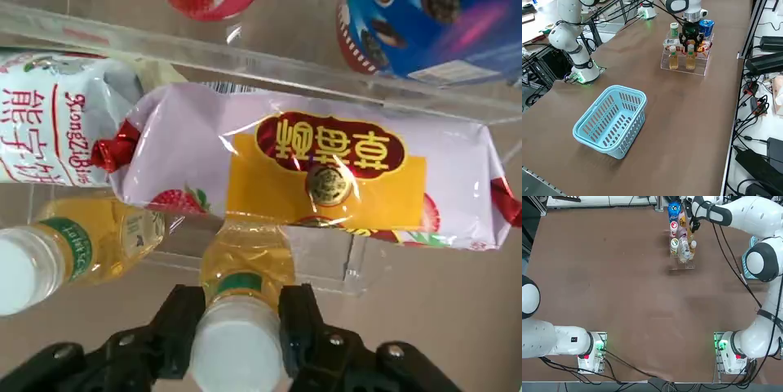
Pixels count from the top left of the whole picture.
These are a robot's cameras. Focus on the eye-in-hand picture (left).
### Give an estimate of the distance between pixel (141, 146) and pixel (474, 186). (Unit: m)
0.140m

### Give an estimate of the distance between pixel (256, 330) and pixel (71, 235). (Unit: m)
0.127m

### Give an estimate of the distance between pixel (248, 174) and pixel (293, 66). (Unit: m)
0.051m

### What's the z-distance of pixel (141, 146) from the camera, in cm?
12.6cm

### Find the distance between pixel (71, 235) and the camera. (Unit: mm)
178mm

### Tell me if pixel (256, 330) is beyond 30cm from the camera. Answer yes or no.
no

